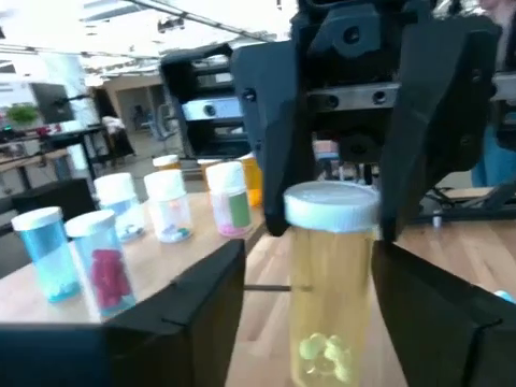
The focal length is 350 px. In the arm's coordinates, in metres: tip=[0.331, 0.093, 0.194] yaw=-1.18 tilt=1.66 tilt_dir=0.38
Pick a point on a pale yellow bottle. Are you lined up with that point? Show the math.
Pale yellow bottle: at (330, 205)
Where the gripper would land if lowered straight down: (316, 257)
Offset right in the picture: about 0.005 m
Offset up in the picture: about -0.014 m (measured in the arm's xy plane; from this camera angle, the point appears above the landing spot)
Picture right, in the arm's axes = (cos(yaw), sin(yaw)) = (cos(-1.18), sin(-1.18)) = (0.381, -0.925)
Picture up, in the arm's axes = (-sin(yaw), cos(yaw)) = (0.925, 0.381)
Move = offset right * picture right + offset up * picture up = 0.005 * (0.381, -0.925) + (-0.014) * (0.925, 0.381) = (-0.011, -0.010) m
Goal = tip + move = (0.331, 0.093) + (-0.011, -0.010) = (0.320, 0.083) m
Length of the move = sqrt((-0.011)^2 + (-0.010)^2) = 0.015 m
Lined up (within 0.02 m)? 0.015 < 0.02, so yes
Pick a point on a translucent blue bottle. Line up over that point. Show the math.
Translucent blue bottle: at (39, 226)
Where the gripper would land if lowered straight down: (316, 257)
Offset right in the picture: about -0.177 m
Offset up in the picture: about 0.115 m
Picture right, in the arm's axes = (cos(yaw), sin(yaw)) = (cos(-1.18), sin(-1.18)) = (0.381, -0.925)
Picture up, in the arm's axes = (-sin(yaw), cos(yaw)) = (0.925, 0.381)
Move = offset right * picture right + offset up * picture up = -0.177 * (0.381, -0.925) + 0.115 * (0.925, 0.381) = (0.039, 0.208) m
Goal = tip + move = (0.331, 0.093) + (0.039, 0.208) = (0.370, 0.301) m
Length of the move = sqrt(0.039^2 + 0.208^2) = 0.212 m
Lined up before the move (within 0.02 m)? 0.212 >= 0.02, so no
